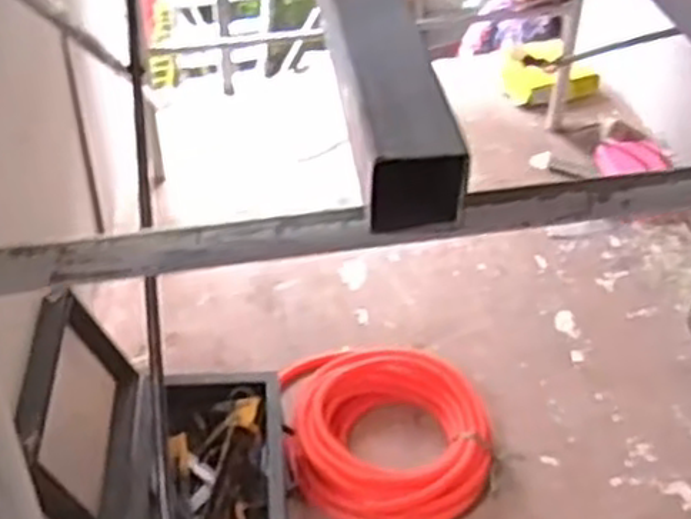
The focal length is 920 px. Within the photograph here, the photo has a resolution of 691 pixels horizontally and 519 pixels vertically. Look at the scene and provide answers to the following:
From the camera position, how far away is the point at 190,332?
223.0 cm

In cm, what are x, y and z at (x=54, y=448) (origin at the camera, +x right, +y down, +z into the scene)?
(-54.9, 35.4, 174.4)

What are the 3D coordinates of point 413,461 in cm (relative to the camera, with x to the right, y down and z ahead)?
(14.5, 43.6, 207.8)

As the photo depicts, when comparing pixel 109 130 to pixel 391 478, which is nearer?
pixel 391 478

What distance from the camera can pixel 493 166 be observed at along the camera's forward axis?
9.579 ft

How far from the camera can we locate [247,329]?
89.41 inches

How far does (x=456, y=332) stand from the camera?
2.35 m

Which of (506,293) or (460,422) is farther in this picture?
(506,293)

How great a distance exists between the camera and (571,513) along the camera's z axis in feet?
6.24

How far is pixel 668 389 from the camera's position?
2204mm

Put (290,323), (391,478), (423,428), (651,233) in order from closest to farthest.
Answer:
(391,478) < (423,428) < (290,323) < (651,233)

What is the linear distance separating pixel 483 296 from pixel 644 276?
1.490 feet

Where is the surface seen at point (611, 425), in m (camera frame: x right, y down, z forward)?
(0.566, 0.350, 2.055)

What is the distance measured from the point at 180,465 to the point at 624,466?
909 millimetres

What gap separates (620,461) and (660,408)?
0.821 ft

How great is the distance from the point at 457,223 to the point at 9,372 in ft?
4.16

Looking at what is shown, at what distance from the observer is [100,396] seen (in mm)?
1874

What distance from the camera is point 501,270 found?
247.0 centimetres

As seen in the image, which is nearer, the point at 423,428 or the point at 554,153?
the point at 423,428

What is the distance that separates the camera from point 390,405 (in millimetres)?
2079

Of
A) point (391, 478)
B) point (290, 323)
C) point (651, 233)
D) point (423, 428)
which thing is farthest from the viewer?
point (651, 233)

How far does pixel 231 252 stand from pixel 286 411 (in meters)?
1.50

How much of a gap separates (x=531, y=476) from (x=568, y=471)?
94 mm
